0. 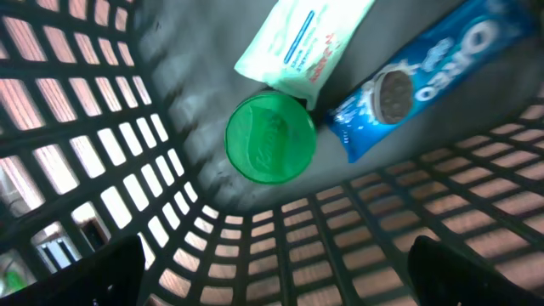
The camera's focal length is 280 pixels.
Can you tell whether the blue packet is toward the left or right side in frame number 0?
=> right
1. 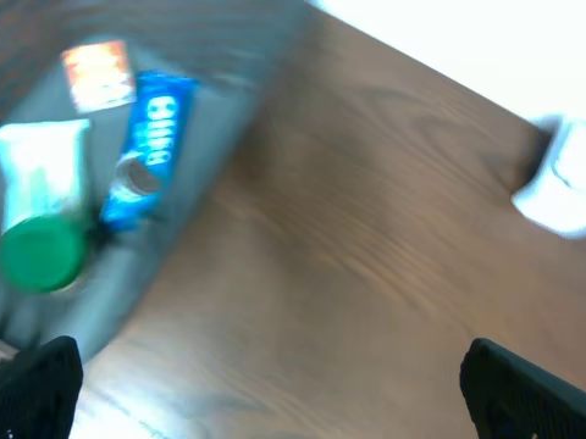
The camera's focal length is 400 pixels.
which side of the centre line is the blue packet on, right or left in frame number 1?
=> left
